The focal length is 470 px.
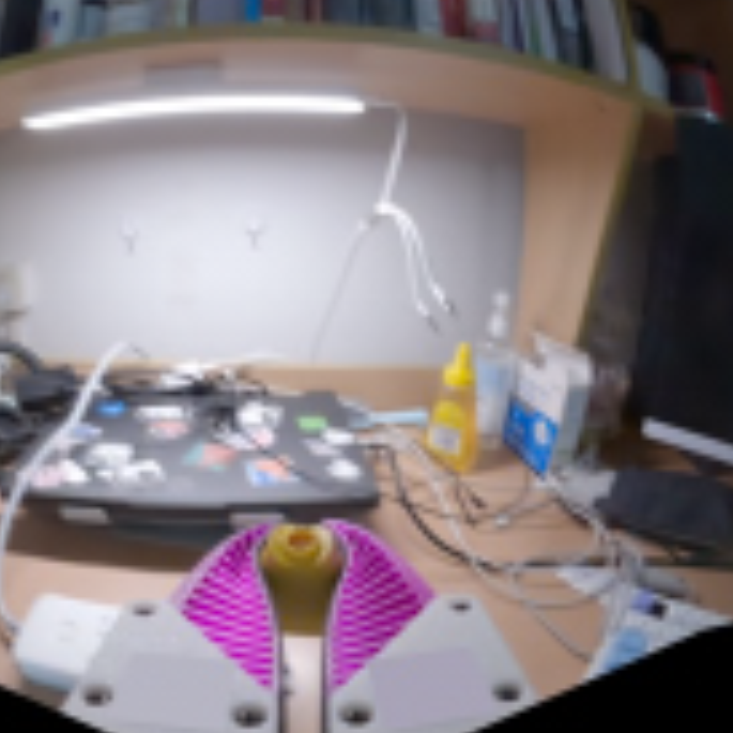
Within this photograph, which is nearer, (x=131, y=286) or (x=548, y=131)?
(x=548, y=131)

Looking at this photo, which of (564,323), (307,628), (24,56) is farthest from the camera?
(564,323)

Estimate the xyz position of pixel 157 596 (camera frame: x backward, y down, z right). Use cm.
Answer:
(-31.7, 18.9, -15.9)

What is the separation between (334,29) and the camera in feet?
1.05

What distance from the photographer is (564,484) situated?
52.5 centimetres

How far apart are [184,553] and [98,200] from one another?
0.61 m

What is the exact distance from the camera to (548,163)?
1.893 feet

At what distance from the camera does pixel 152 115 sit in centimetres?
63.7

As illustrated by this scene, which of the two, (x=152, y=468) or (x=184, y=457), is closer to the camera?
(x=152, y=468)

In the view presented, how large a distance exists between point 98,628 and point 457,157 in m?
0.83

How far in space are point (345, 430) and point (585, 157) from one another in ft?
1.44

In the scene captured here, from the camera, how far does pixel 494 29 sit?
13.87 inches

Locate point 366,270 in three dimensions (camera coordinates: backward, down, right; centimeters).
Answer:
(-79.8, -16.5, 0.3)

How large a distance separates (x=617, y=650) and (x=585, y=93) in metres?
0.51

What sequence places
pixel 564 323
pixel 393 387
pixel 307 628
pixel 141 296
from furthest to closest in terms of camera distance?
pixel 141 296 > pixel 393 387 > pixel 564 323 > pixel 307 628

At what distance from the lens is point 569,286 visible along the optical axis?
1.825ft

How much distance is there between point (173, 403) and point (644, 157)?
83.4 cm

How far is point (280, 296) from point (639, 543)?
2.166ft

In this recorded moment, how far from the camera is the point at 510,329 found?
2.831 feet

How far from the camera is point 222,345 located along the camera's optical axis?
0.79m

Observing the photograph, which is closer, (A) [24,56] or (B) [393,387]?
(A) [24,56]

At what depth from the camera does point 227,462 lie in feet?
1.39

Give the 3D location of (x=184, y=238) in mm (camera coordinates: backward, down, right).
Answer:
(-720, -215, -299)
